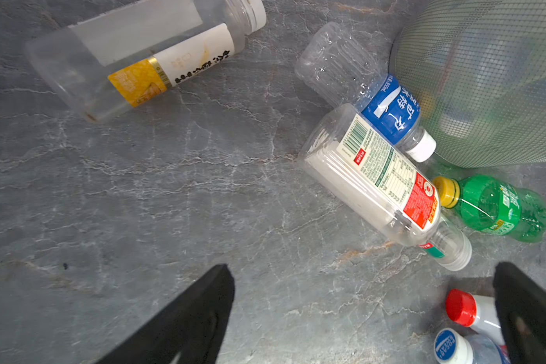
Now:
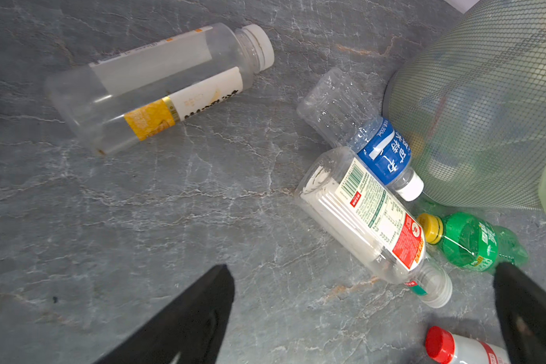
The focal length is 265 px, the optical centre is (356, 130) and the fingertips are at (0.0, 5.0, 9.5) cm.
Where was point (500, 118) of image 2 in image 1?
[514, 56]
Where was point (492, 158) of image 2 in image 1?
[509, 102]
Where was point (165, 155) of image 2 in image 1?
[162, 123]
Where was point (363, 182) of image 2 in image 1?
[367, 139]
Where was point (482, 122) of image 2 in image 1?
[494, 65]
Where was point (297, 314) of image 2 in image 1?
[309, 279]
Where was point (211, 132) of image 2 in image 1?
[208, 99]
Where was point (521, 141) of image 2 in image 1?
[541, 78]
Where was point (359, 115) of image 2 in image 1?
[360, 70]
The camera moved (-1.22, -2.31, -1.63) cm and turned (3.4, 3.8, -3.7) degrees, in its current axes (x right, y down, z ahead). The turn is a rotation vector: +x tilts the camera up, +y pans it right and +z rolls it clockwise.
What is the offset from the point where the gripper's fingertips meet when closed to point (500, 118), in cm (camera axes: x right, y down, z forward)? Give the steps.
Match in image 1: (514, 56)
Lens distortion: small, but non-square pixels can throw off triangulation
Depth by eye ≈ 21.8 cm
Right of the camera = (x - centre x) * depth / focal length = (500 - 356) * 21.8 / 265 = 11.8 cm
Down from the camera = (y - centre y) * depth / focal length = (118 - 130) * 21.8 / 265 = -1.0 cm
Offset = (right, down, depth) - fingertips = (11.8, -1.0, 21.8) - (0.0, 5.0, 9.5) = (11.8, -6.0, 12.3) cm
Between the fingers? no
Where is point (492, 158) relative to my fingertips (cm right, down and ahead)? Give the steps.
Match in image 1: (509, 102)
Lens distortion: small, but non-square pixels can throw off triangulation
Depth by eye ≈ 23.6 cm
Right of the camera ≈ 12.1 cm
Down from the camera ≈ 2.3 cm
Offset = (right, down, depth) - fingertips = (12.1, 2.3, 23.6) - (0.0, 5.0, 9.5) = (12.1, -2.7, 14.1) cm
Between the fingers? no
